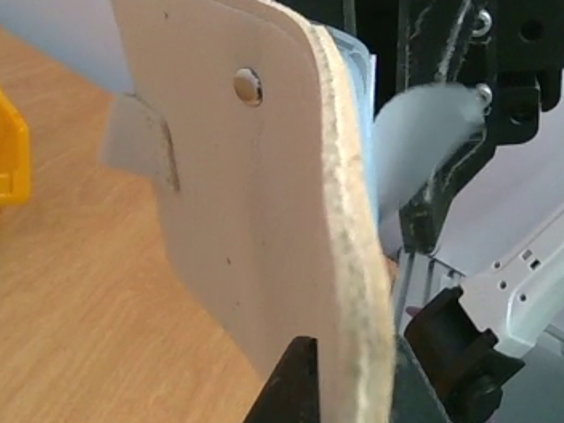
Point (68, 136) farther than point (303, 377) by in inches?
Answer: approximately 25.0 inches
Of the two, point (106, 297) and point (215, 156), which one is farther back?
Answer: point (106, 297)
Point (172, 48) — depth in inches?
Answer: approximately 5.2 inches
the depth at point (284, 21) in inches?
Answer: approximately 3.8 inches
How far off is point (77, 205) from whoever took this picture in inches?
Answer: approximately 25.0 inches
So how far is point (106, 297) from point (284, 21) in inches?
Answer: approximately 19.7 inches
